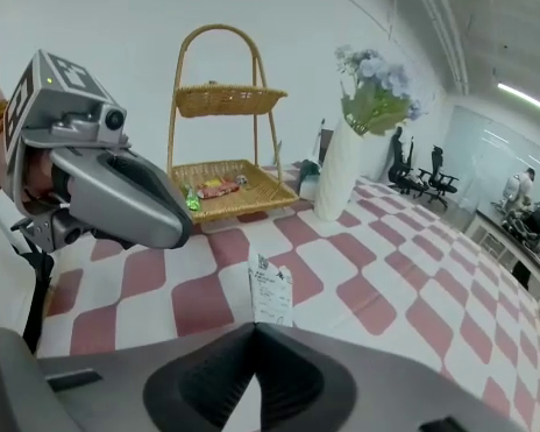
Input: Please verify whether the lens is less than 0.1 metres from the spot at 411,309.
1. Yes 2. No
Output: 2.
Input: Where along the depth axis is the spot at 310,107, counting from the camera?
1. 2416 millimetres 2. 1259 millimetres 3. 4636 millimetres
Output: 2.
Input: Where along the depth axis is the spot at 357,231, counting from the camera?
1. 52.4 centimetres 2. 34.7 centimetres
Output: 2.
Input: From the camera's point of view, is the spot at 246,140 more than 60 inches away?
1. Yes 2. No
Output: 2.
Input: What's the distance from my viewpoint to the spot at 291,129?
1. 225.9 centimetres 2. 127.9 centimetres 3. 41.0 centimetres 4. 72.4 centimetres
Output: 2.
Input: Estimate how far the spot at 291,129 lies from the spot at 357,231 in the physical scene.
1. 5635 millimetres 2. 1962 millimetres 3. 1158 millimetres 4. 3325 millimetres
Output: 3.
